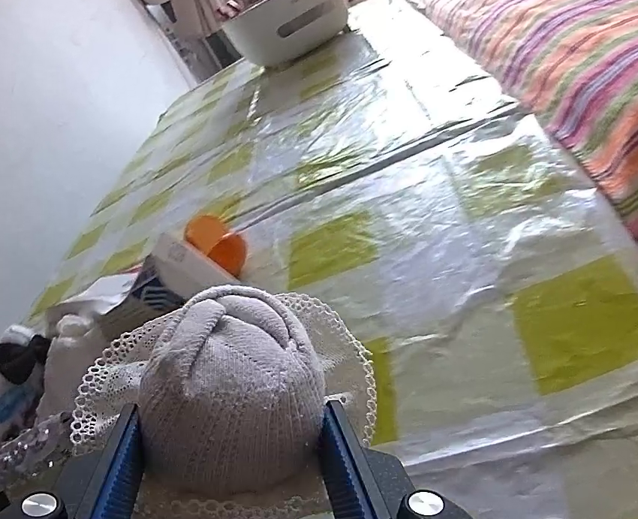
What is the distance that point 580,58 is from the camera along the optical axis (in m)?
0.32

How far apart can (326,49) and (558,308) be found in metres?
0.62

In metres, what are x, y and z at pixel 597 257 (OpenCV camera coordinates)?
(0.127, -0.004, 0.181)

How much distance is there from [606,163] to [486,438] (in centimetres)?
21.5

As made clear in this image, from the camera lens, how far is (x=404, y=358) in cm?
19.3

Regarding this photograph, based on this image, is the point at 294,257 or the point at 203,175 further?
the point at 203,175

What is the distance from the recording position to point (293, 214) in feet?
1.09

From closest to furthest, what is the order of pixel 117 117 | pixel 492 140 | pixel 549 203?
pixel 549 203 → pixel 492 140 → pixel 117 117

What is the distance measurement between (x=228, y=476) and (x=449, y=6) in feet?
2.44

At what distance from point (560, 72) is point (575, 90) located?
1.47 inches

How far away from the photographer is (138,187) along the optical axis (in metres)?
0.61

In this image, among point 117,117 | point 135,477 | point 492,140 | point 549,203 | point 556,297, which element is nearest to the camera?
point 135,477

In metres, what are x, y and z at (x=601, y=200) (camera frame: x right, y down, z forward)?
(0.147, -0.033, 0.205)

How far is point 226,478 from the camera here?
3.90 inches

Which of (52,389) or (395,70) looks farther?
(395,70)

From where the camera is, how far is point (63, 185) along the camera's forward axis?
0.84 m

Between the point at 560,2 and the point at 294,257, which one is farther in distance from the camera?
the point at 560,2

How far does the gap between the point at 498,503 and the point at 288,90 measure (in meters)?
0.57

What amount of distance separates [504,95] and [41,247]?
0.78 meters

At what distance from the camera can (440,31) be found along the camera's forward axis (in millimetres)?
510

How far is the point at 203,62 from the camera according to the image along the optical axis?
70.20 inches

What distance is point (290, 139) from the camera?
455 millimetres

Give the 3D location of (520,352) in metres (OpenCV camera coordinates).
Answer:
(0.081, 0.034, 0.168)
